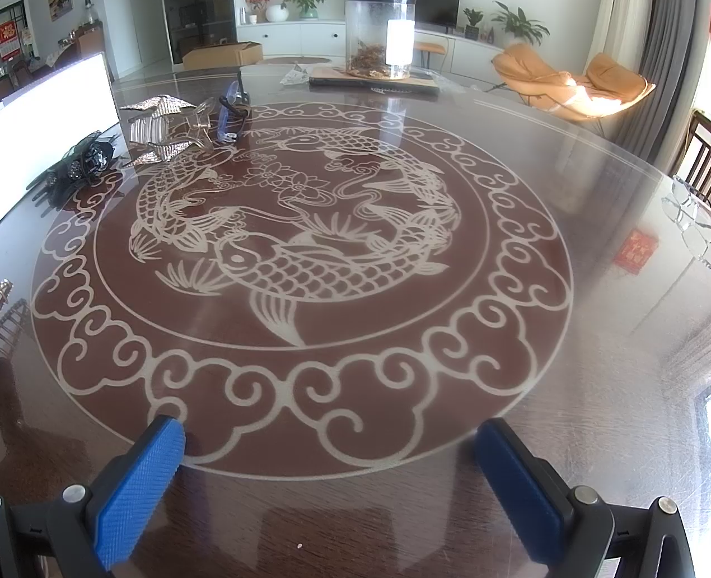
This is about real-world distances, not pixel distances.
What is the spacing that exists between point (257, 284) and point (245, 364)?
4.1 cm

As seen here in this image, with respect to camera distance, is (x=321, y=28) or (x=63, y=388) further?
(x=321, y=28)

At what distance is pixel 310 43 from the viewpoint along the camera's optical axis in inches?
90.54

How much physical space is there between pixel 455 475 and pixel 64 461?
0.152 m

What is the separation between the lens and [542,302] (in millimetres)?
159

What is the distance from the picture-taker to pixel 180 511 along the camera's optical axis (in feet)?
0.283

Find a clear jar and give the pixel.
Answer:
(381,34)

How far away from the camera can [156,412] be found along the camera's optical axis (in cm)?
10.9

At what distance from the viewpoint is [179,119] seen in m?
0.202

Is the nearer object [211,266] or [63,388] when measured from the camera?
[63,388]

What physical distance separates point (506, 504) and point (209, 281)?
15.1 centimetres

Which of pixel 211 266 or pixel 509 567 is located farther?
pixel 211 266

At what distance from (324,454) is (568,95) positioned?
6.103 ft

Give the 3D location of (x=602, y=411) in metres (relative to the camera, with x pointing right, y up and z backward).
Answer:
(0.114, -0.052, -0.120)

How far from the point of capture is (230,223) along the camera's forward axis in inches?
7.14

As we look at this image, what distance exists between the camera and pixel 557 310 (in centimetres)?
15.6

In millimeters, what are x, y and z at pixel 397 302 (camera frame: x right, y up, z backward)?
(19, -6, -151)

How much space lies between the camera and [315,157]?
0.772 ft
